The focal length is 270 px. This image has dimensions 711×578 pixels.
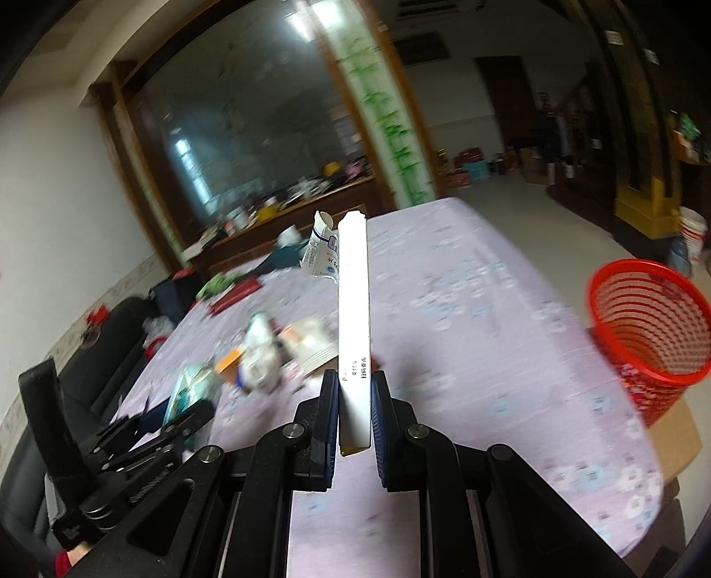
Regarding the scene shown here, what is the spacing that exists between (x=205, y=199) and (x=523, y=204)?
114.72 inches

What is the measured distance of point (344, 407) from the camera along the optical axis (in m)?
0.107

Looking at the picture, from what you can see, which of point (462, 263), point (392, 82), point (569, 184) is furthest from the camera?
point (569, 184)

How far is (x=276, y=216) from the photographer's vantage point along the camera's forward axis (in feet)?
3.997

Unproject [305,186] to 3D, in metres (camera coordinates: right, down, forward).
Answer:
(-0.210, -0.566, 1.188)

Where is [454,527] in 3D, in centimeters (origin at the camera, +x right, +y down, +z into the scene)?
(2.2, 4.7, 4.1)

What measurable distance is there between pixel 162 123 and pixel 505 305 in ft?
6.619

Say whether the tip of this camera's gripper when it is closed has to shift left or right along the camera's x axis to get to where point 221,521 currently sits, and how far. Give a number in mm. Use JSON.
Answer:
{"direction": "left", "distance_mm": 33}

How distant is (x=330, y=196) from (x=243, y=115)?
0.696m

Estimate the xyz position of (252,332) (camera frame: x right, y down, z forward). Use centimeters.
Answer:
(-13.0, 3.4, 34.8)

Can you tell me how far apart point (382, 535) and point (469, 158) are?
462.1 centimetres

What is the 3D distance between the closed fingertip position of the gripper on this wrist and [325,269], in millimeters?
70

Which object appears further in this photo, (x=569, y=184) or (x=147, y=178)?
(x=569, y=184)

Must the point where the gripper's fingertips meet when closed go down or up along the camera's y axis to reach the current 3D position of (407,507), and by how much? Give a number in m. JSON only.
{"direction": "down", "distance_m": 0.115}

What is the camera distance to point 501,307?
0.300 m

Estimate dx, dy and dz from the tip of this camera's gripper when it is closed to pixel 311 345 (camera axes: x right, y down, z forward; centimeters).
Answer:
(-4.1, 0.3, 14.9)

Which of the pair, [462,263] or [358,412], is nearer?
[358,412]

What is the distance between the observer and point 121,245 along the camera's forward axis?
4.364ft

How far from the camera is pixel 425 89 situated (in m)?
3.208

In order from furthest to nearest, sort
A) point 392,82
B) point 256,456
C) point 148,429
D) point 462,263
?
point 392,82 → point 462,263 → point 148,429 → point 256,456

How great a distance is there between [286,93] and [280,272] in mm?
1005

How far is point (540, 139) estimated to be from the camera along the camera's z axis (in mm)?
2035

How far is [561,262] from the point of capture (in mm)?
1416

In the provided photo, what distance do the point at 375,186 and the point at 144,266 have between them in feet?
5.383

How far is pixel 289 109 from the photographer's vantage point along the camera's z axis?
106.5 centimetres

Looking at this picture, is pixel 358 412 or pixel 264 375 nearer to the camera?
pixel 358 412

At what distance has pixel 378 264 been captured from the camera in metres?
0.542
